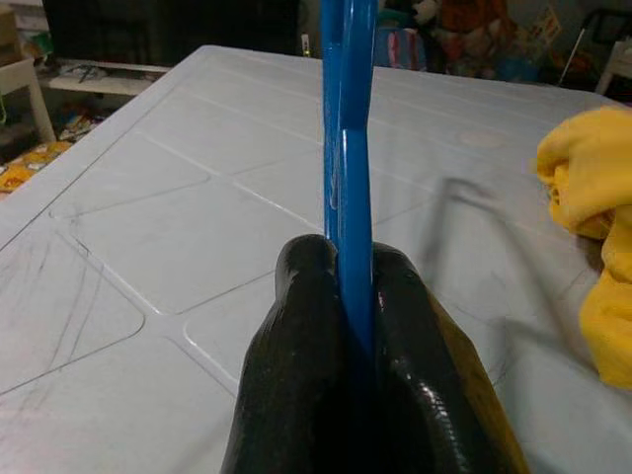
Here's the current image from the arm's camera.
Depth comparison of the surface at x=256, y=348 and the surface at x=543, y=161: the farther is the surface at x=543, y=161.
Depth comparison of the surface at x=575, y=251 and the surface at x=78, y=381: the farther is the surface at x=575, y=251.
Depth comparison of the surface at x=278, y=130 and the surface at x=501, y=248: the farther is the surface at x=278, y=130.
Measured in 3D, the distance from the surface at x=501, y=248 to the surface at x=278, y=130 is two hundred twenty-six millimetres.
